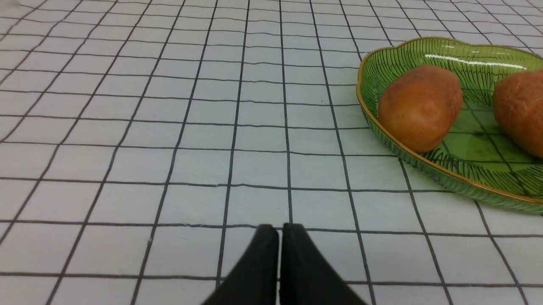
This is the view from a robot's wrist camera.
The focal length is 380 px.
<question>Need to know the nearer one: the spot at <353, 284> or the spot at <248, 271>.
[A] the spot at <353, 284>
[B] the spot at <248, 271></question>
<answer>B</answer>
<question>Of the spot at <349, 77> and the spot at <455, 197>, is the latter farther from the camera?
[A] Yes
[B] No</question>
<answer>B</answer>
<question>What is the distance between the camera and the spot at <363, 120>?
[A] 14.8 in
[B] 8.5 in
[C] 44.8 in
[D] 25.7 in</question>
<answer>A</answer>
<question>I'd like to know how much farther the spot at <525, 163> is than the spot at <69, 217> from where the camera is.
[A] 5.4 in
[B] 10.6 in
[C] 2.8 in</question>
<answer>C</answer>
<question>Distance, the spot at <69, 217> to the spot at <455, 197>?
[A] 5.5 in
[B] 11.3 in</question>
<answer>B</answer>
